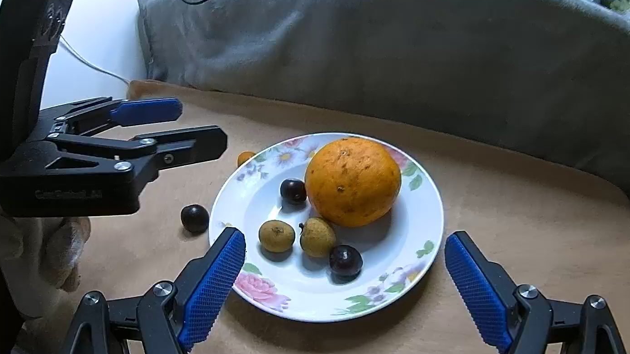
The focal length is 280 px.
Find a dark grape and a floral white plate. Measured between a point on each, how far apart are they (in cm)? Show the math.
Dark grape: at (344, 260), depth ≈ 17.7 cm
Floral white plate: at (294, 285), depth ≈ 17.4 cm
Gap in the image plane ≈ 3.9 cm
Depth gap = 17.7 - 17.4 = 0.3 cm
Total distance = √(gap in the image plane² + depth gap²) = √(3.9² + 0.3²) = 3.9 cm
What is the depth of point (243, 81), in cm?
33.5
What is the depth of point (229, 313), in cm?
16.5
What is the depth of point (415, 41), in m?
0.233
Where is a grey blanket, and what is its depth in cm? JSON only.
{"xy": [470, 52], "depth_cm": 21.8}
